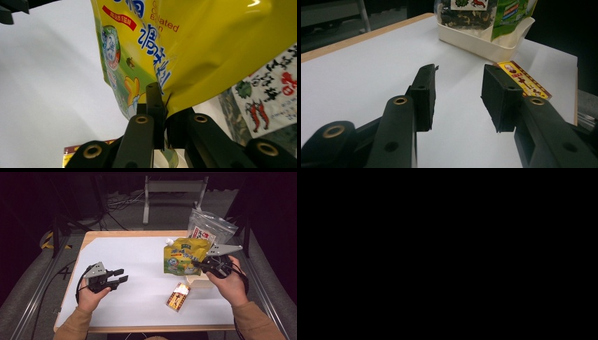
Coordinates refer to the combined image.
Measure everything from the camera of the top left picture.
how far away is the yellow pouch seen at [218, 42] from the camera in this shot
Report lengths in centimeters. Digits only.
5.4
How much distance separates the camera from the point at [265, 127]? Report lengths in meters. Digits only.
0.193
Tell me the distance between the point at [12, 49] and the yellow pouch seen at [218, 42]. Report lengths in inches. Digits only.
18.7
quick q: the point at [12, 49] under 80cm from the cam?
Yes
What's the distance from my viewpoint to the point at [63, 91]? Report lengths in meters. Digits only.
0.318
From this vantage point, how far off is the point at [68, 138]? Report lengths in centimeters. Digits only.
26.6
